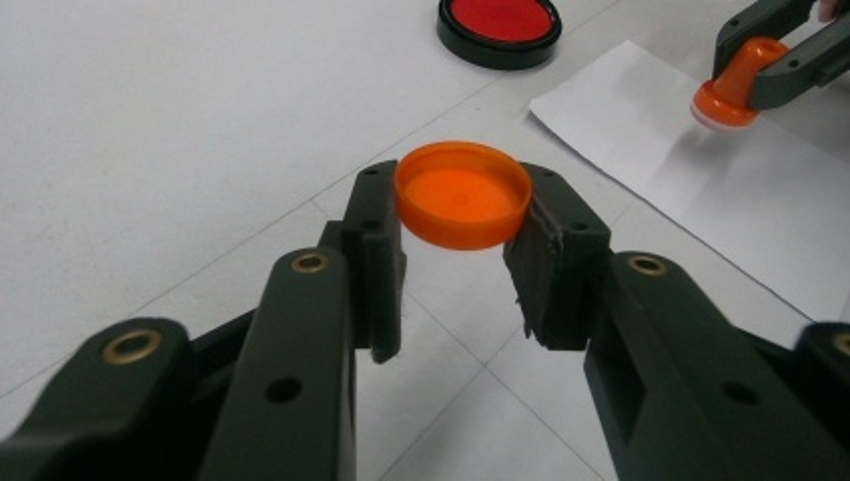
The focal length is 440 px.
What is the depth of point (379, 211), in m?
0.089
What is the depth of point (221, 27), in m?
0.226
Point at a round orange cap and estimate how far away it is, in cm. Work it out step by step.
Location: (462, 193)
Edge pixels: (397, 195), (532, 195)
Apparent size = 532 − 397 = 135 px
Physical size ≈ 3.1 cm
Distance = focal length × physical size ÷ apparent size = 440 × 3.1 ÷ 135 = 10.1 cm
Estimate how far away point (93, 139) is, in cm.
17.6
